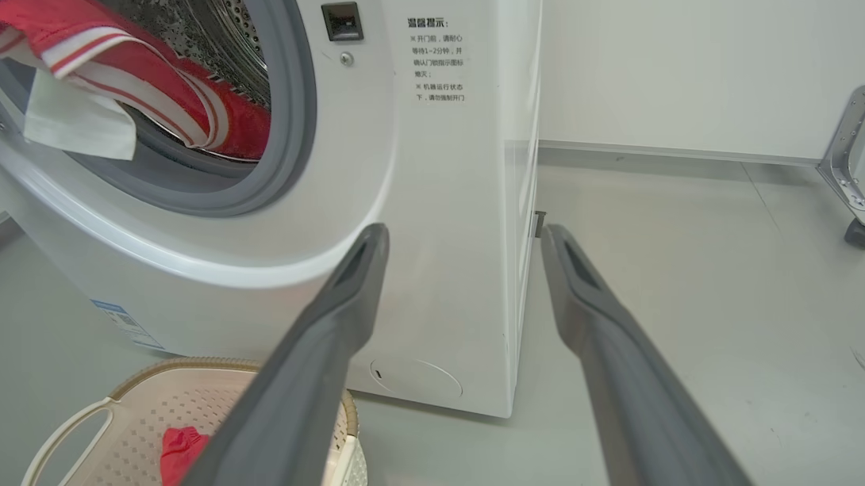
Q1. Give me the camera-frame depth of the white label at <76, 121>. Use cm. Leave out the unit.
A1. 25.4

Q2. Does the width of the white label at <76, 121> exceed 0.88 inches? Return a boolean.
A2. true

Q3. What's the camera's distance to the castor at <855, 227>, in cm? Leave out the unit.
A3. 64.2

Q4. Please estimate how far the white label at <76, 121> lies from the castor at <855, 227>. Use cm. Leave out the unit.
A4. 103.6

